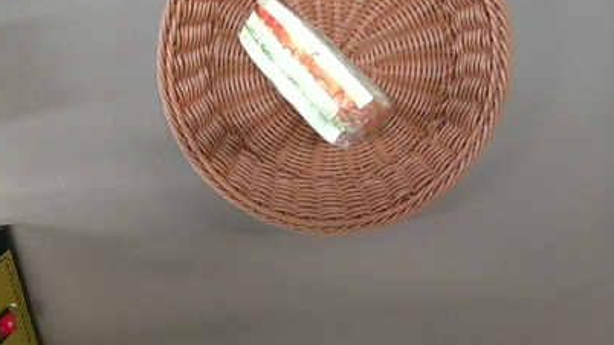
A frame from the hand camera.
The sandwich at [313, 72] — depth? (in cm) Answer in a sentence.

The sandwich at [313, 72] appears at a camera distance of 45.3cm.

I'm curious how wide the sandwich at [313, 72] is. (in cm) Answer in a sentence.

In reality, the sandwich at [313, 72] is 5.2cm wide.

